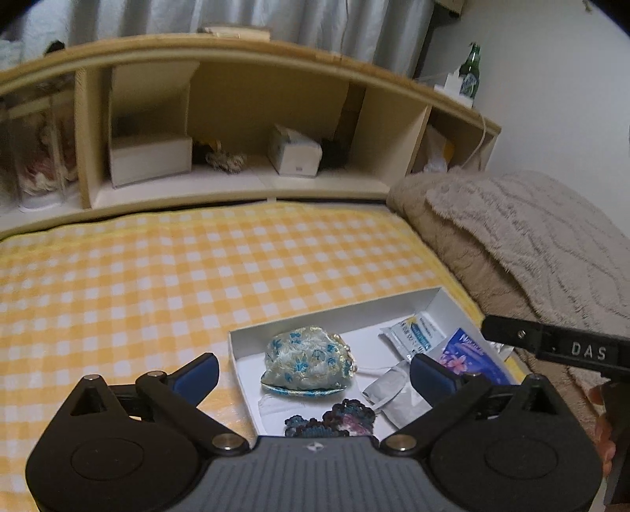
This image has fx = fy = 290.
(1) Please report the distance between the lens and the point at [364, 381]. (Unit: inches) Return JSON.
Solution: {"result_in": 12.8}
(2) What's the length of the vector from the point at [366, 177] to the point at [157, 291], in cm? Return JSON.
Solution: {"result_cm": 60.7}
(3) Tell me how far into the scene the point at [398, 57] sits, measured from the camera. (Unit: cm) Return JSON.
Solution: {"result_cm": 71.1}
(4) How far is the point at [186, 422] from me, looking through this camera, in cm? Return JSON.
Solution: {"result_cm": 6.6}
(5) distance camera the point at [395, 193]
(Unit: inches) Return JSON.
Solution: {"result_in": 25.4}
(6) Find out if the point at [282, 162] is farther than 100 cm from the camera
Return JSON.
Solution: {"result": false}
